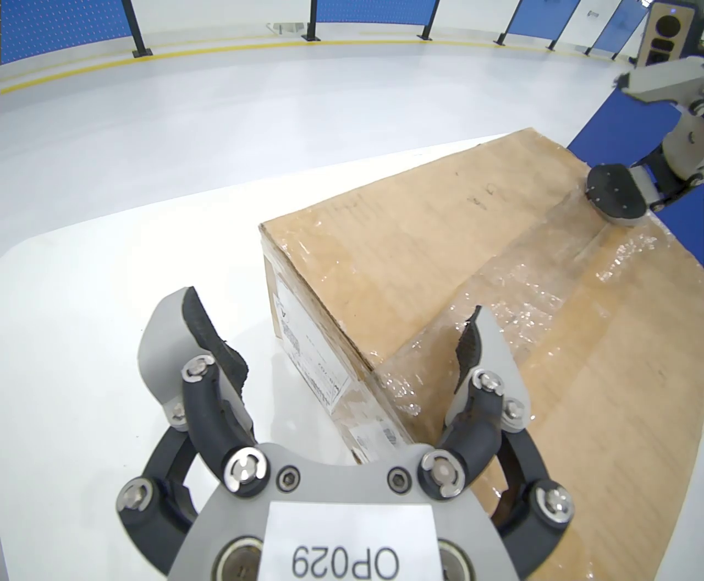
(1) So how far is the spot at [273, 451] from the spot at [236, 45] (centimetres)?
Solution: 297 cm
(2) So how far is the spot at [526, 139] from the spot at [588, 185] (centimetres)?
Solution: 7 cm
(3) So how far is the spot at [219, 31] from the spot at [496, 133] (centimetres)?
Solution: 234 cm
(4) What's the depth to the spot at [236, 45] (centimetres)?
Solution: 201 cm
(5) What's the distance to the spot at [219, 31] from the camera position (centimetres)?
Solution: 195 cm
